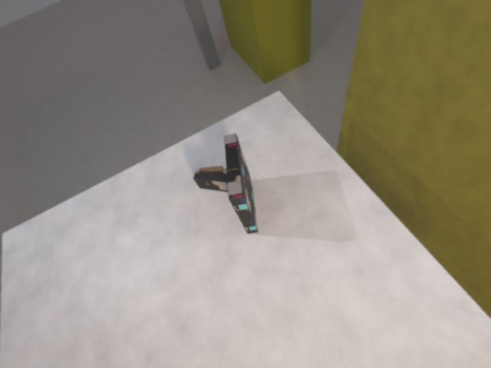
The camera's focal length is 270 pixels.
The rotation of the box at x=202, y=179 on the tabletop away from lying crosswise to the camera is 14 degrees.
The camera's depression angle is 59 degrees.
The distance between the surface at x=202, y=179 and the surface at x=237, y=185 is 7.4 inches.
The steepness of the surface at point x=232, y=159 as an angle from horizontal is 0 degrees.
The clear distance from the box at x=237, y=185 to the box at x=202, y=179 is 0.6 inches.
